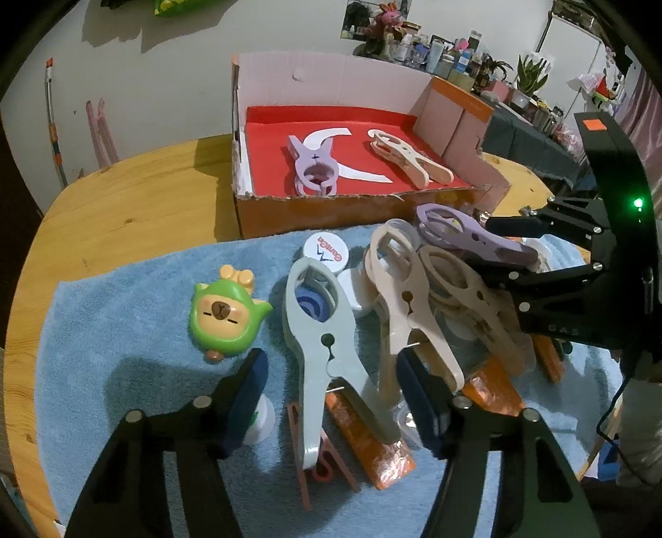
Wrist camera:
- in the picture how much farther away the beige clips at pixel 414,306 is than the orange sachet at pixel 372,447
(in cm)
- 2.5 centimetres
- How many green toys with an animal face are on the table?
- There is one green toy with an animal face.
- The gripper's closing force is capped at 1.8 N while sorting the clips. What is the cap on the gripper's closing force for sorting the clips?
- The closing force is capped at 1.8 N.
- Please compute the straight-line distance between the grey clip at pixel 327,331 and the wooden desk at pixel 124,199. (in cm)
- 26.0 centimetres
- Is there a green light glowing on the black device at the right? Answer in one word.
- Yes
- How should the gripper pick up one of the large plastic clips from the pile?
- Grip it gently by its flat side edges and lift slowly so it doesn't snag the other items.
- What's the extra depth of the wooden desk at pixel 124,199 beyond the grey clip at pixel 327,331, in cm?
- 6.5 centimetres
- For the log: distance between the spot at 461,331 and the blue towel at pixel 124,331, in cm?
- 23.2 centimetres
